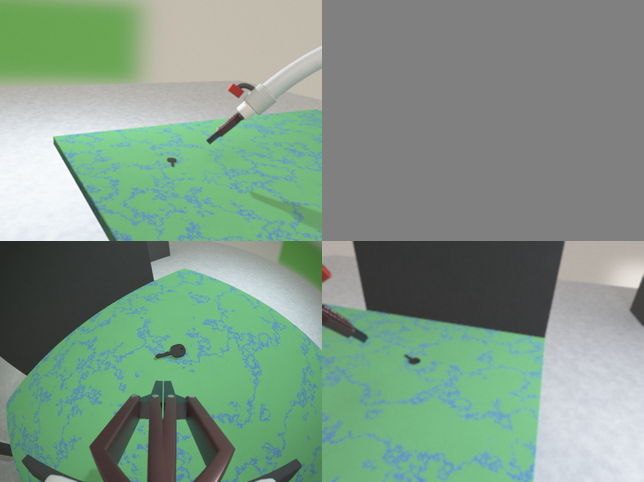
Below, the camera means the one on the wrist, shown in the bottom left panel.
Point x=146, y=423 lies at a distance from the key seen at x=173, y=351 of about 132 mm.
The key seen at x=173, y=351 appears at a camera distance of 248 mm.
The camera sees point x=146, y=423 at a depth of 192 mm.
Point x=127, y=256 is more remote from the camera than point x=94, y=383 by 250 mm.
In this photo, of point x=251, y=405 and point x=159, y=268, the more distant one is point x=159, y=268.
